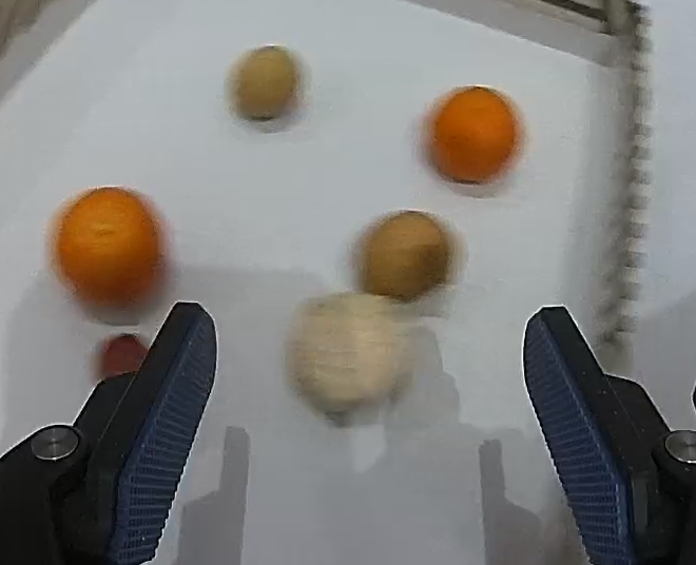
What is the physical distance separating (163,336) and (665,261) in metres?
0.177

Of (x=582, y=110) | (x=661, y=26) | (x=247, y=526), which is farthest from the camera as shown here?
(x=661, y=26)

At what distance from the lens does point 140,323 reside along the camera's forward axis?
185 millimetres

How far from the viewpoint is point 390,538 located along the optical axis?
164mm

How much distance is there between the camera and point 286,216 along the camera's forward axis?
20.6 centimetres

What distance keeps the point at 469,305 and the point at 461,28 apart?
0.413 feet

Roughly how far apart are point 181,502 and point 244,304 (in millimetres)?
61

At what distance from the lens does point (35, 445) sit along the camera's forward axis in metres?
0.080

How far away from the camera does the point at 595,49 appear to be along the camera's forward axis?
24.6cm

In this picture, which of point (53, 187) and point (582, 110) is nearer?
point (53, 187)

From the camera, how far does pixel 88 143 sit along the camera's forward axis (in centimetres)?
21.1

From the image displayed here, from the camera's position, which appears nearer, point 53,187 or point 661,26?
point 53,187

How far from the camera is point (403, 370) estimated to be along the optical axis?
18.6 cm

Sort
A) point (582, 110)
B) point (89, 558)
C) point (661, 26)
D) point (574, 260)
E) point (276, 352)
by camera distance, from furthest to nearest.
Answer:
1. point (661, 26)
2. point (582, 110)
3. point (574, 260)
4. point (276, 352)
5. point (89, 558)

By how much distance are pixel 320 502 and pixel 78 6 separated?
0.690ft

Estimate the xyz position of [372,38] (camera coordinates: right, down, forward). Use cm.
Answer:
(1.0, -9.7, 24.6)

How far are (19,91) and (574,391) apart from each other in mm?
220

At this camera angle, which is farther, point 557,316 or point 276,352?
point 276,352

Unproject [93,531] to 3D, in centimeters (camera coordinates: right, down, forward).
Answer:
(-3.1, 3.2, 7.2)

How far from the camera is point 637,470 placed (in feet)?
0.252

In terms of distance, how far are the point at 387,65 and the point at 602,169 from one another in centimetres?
9.1

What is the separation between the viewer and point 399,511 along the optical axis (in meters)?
0.168

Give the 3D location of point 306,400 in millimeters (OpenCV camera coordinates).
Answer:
(-12, 33, 180)
